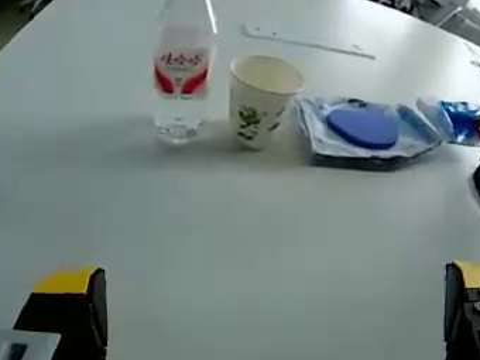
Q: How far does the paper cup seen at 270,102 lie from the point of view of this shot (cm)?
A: 26.9 centimeters
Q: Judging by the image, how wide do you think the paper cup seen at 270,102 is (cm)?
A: 5.5 centimeters
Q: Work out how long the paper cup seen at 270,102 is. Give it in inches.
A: 3.6 inches
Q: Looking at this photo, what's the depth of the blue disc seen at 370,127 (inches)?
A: 14.9 inches
